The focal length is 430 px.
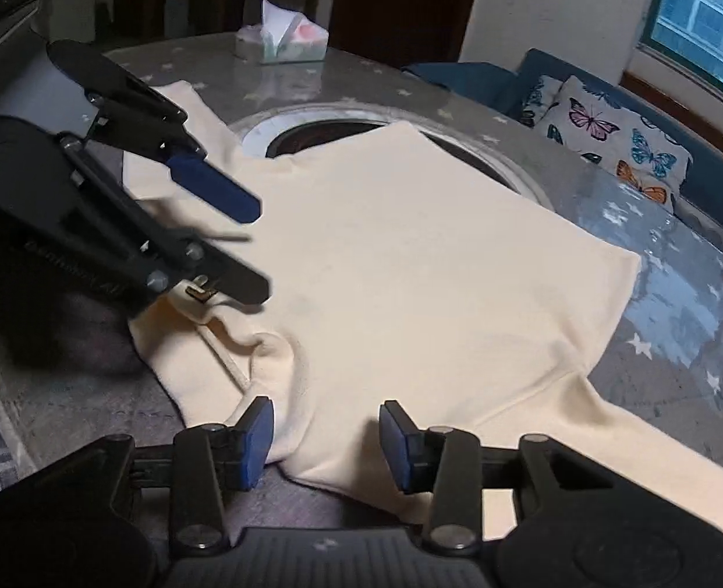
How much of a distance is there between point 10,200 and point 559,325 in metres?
0.283

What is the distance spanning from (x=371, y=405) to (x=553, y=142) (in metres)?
0.563

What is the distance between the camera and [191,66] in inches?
21.20

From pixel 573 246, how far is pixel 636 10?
1.907 meters

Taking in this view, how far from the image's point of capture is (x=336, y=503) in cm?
15.7

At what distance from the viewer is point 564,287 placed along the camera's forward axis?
0.290 meters

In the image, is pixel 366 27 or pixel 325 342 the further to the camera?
pixel 366 27

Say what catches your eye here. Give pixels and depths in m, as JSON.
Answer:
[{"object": "tissue box", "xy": [282, 42], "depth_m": 0.568}]

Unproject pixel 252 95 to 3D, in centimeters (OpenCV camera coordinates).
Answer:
(-12.7, -23.9, 46.8)

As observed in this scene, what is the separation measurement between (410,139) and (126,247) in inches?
13.94

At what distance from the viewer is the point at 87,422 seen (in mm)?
154

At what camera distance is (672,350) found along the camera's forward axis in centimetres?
27.9

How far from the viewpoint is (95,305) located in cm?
20.0

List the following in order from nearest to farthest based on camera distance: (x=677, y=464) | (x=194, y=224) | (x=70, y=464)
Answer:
(x=70, y=464)
(x=677, y=464)
(x=194, y=224)

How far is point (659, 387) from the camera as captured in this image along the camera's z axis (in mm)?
244

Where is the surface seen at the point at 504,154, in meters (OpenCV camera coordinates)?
(0.176, -0.169, 0.485)

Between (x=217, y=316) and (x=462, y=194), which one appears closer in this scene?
(x=217, y=316)

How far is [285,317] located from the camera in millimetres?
212
